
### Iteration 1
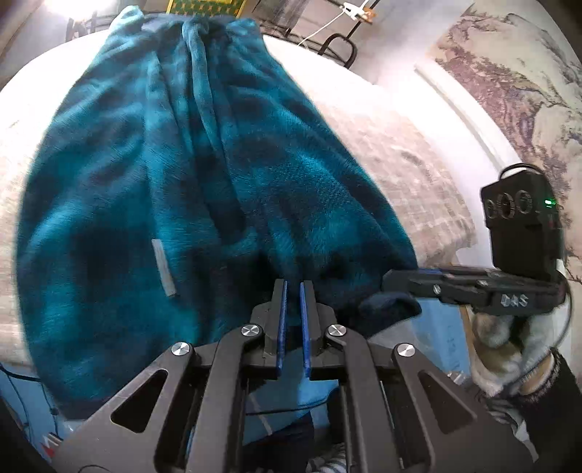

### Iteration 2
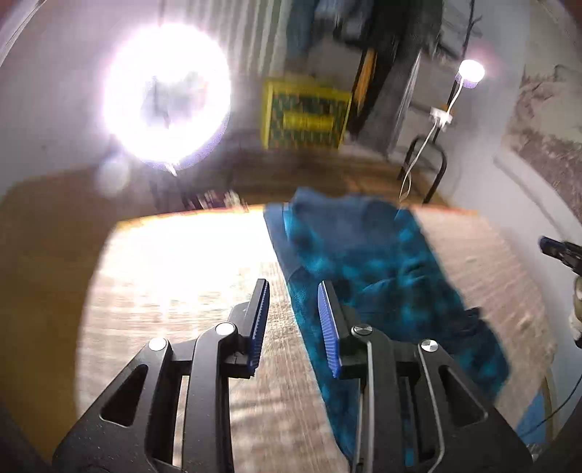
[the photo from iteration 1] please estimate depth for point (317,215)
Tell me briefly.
Approximately 14.9 centimetres.

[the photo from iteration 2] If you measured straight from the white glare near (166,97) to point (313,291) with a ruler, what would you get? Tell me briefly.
The distance is about 40.6 centimetres.

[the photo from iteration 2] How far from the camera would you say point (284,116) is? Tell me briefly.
Depth: 74.7 centimetres.

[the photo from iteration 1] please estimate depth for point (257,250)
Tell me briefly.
Somewhere near 13.6 centimetres.

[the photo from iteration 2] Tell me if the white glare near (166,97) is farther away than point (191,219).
nope

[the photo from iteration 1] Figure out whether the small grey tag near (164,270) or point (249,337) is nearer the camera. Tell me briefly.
Point (249,337).

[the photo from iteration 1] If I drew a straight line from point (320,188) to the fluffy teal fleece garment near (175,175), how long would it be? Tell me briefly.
Estimated: 9.8 centimetres.

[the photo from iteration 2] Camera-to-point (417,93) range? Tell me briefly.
Roughly 107.6 centimetres.

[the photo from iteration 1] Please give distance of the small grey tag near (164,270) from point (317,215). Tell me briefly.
approx 10.1 centimetres

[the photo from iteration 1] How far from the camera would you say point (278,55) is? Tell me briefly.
40.6 centimetres, roughly.

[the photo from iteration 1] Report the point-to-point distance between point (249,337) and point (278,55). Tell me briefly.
Close to 56.0 centimetres.

